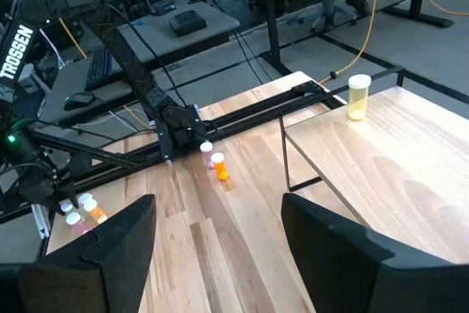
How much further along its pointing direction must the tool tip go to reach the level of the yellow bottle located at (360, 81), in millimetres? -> 297 mm
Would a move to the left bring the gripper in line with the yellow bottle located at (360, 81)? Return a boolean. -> False
